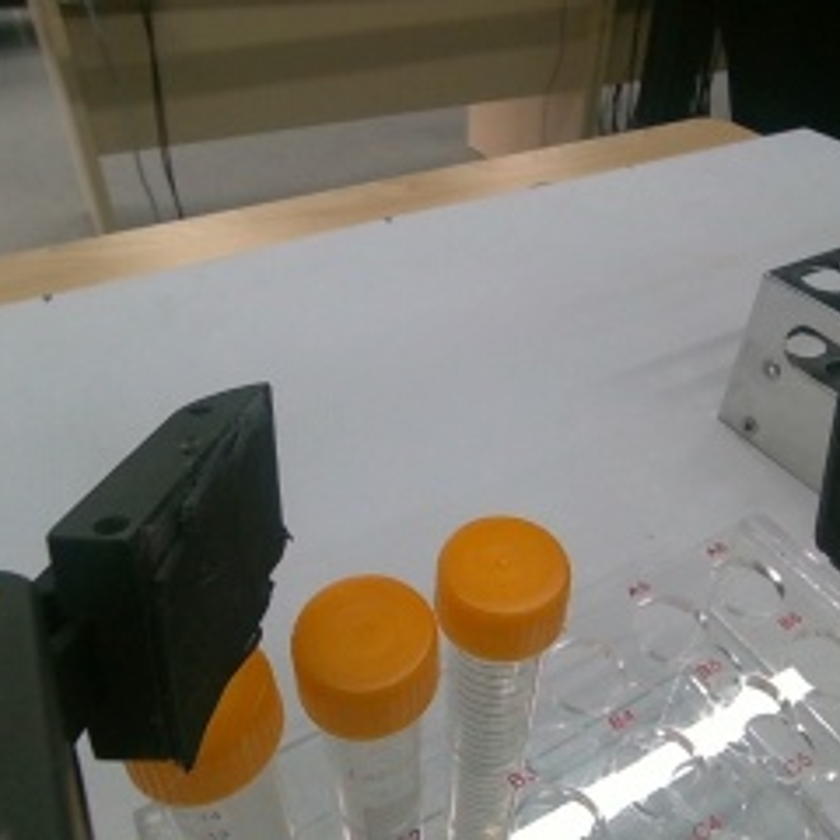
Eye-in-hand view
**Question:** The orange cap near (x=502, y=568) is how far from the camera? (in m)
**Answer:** Close to 0.114 metres.

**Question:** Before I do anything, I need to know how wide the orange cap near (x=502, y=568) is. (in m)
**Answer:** 0.019 metres or so.

